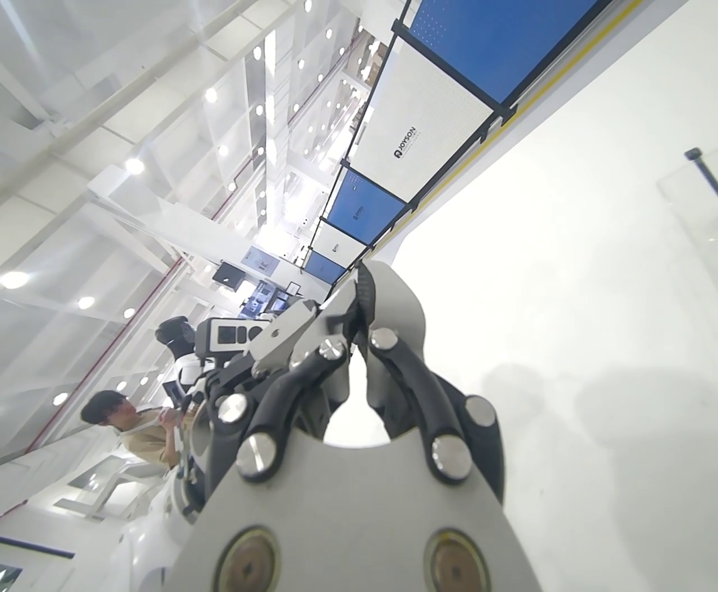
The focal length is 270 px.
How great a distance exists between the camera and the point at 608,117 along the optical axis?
0.253 meters

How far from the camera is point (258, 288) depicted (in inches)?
181.18

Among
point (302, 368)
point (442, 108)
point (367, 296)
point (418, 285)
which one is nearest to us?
point (302, 368)

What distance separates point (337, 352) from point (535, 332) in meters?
0.196

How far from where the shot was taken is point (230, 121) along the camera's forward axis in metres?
4.876

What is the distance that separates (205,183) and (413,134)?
4.768 m

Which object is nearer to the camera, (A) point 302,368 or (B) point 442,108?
(A) point 302,368

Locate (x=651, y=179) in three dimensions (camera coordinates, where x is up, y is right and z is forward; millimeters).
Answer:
(76, 212, 189)

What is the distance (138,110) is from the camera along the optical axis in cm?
386.8

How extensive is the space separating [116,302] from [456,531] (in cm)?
692.9

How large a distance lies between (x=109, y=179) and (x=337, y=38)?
5.773 metres

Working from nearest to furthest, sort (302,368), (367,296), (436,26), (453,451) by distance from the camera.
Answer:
(453,451), (302,368), (367,296), (436,26)

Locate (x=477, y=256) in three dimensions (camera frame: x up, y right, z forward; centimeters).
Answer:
(3.5, 15.3, 34.8)

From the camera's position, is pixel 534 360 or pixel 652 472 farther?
pixel 534 360

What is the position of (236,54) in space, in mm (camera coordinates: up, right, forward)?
(3974, -2263, 4366)

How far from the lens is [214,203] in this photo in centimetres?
555.5

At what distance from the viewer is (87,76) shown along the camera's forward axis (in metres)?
3.311

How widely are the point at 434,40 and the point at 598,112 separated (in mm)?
2179

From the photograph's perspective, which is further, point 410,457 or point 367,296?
point 367,296

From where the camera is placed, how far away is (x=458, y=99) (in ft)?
6.709

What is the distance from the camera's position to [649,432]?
12.6 cm

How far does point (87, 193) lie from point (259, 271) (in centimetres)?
259.4

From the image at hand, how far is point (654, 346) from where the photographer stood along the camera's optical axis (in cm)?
14.1
